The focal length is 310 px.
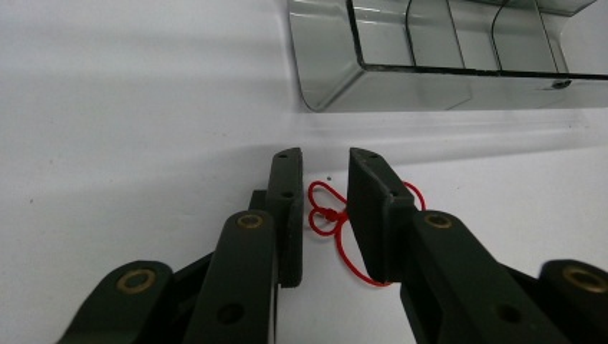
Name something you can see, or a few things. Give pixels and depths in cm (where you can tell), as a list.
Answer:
- box [373,86]: 9.5 cm
- red string [330,218]

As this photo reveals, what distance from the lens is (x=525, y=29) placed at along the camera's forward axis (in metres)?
0.178

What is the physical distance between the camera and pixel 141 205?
9.9 cm

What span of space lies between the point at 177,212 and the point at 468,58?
0.520ft

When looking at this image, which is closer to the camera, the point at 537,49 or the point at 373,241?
the point at 373,241

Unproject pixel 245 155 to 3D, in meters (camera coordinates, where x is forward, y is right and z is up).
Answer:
(0.114, -0.021, 0.006)

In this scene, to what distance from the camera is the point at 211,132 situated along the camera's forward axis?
11.1 centimetres

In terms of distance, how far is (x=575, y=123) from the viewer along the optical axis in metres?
0.185

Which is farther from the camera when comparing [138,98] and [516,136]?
[516,136]

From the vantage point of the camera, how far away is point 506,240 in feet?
0.487

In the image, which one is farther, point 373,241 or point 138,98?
point 138,98

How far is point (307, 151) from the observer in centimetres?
12.2

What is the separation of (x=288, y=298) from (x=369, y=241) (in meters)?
0.043

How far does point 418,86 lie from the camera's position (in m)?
0.101

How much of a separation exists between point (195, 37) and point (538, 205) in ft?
0.596

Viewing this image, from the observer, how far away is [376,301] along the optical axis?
4.69 inches

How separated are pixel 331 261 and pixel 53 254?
3.45 inches

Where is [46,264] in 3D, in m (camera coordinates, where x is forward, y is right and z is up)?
(0.088, -0.073, -0.026)
